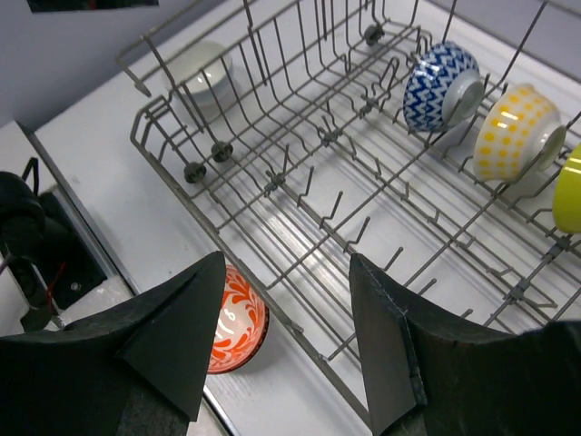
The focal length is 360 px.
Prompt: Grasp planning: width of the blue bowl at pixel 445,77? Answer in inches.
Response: 3.7

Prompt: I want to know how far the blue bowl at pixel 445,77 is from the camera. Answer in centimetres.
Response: 41.8

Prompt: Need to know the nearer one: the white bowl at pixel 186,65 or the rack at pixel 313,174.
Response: rack

